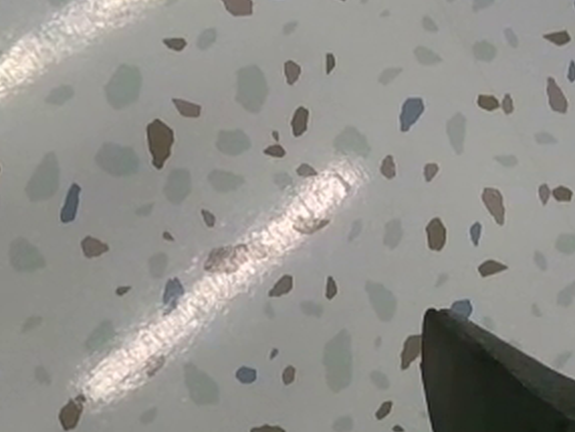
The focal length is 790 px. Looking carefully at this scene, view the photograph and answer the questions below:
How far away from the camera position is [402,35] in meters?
0.388

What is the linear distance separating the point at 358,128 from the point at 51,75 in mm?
144

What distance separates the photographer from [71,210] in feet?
1.036

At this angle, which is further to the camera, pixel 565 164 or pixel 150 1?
pixel 565 164

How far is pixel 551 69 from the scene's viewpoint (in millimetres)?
429

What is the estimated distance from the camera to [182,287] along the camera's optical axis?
0.336 metres

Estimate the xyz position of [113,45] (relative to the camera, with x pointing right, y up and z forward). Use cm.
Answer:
(-7.3, 7.2, 32.5)

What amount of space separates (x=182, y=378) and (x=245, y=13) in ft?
0.535

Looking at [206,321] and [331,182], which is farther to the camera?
[331,182]

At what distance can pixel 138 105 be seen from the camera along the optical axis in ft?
1.078

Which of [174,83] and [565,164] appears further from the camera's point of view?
[565,164]

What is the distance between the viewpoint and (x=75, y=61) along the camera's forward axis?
317 mm

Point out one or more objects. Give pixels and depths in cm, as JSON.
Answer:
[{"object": "table", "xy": [190, 350], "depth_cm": 33.7}]

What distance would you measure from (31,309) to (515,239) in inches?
9.68

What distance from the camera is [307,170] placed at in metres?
0.363

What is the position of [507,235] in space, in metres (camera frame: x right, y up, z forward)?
(0.112, -0.010, 0.413)

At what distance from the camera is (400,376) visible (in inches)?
15.07

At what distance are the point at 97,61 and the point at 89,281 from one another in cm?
9.1
